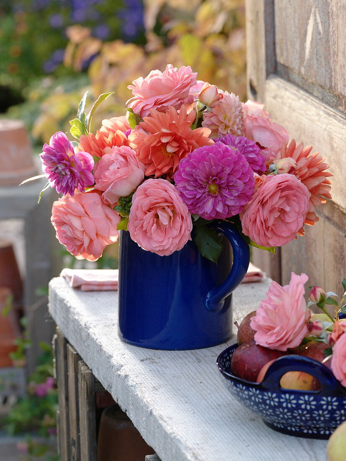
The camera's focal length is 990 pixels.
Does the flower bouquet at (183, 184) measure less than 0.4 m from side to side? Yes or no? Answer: yes
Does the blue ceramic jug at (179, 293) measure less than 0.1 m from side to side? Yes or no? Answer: no
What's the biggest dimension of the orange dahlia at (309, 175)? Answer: Roughly 0.10 m.
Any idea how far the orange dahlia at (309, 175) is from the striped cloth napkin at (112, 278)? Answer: ~0.43 m
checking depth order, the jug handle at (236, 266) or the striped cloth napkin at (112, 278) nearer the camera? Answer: Should be the jug handle.
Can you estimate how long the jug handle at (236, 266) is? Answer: It measures roughly 0.10 m.
